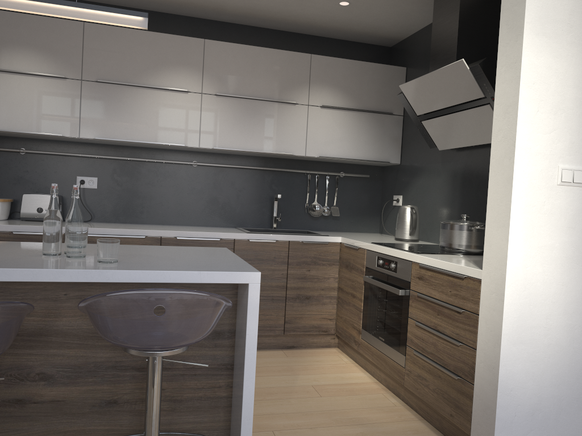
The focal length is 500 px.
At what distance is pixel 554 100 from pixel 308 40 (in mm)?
2577

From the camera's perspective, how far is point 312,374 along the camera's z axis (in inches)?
127

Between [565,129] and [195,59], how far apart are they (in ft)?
8.38

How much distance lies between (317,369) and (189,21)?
2.80 meters

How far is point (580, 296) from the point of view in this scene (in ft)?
7.01

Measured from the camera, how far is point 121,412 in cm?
184

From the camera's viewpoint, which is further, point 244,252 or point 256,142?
point 256,142

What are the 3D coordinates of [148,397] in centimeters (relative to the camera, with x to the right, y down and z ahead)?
(-45, 57, 160)

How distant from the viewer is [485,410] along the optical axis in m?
2.12

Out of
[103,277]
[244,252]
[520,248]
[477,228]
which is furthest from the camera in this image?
[244,252]

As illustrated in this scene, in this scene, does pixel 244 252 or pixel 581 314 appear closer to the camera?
pixel 581 314

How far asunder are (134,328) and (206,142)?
2460mm

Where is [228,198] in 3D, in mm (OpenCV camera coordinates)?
(-508, -156, 4118)

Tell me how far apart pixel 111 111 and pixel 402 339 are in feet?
8.12

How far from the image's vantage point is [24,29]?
336 centimetres

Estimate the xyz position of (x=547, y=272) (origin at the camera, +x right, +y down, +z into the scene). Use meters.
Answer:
(1.06, 0.22, 2.08)

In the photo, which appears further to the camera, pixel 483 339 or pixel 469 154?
pixel 469 154

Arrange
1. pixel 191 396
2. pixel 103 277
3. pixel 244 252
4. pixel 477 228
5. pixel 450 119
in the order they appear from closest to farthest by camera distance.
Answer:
pixel 103 277, pixel 191 396, pixel 477 228, pixel 450 119, pixel 244 252

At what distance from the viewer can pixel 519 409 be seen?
6.83 feet

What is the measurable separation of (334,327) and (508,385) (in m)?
1.82

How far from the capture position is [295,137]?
3913mm

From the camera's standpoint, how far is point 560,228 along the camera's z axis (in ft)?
6.86

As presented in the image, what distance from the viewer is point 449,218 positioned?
3.47 m
